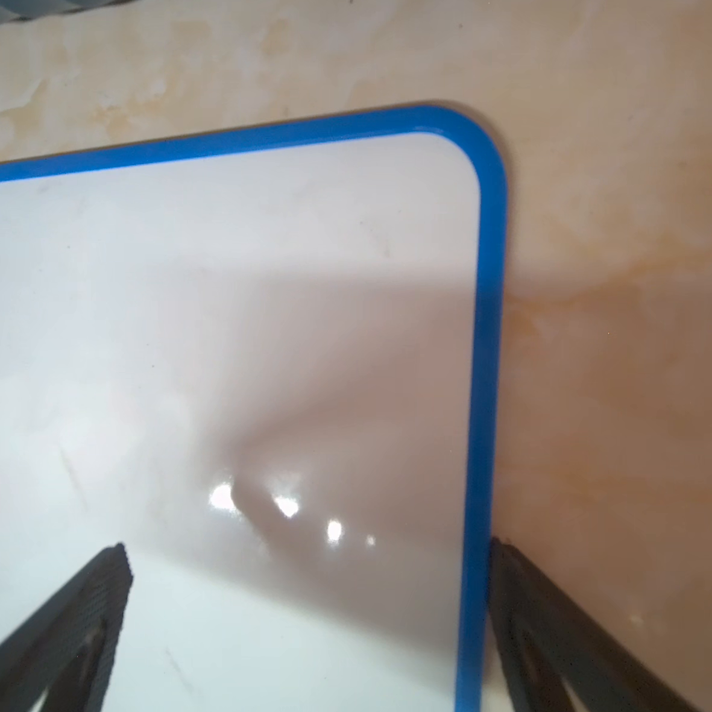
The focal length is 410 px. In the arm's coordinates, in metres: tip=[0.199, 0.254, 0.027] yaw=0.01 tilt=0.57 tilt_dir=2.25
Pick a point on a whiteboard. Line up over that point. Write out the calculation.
Whiteboard: pixel (168, 347)
Spot straight below the gripper: (326, 538)
Gap right in the picture: about -0.052 m
Gap up in the picture: about 0.049 m
Picture right, in the arm's axes = (cos(yaw), sin(yaw)) = (cos(0.01), sin(0.01)) = (1.000, 0.010)
Picture up, in the arm's axes = (-sin(yaw), cos(yaw)) = (-0.010, 1.000)
Move = gap right * picture right + gap up * picture up = -0.052 * (1.000, 0.010) + 0.049 * (-0.010, 1.000) = (-0.052, 0.048) m
New position = tip + move = (0.199, 0.254) + (-0.052, 0.048) = (0.147, 0.302) m
Distance to move = sqrt((-0.052)^2 + 0.048^2) = 0.071 m
Already lined up (within 0.02 m)? 0.071 >= 0.02, so no
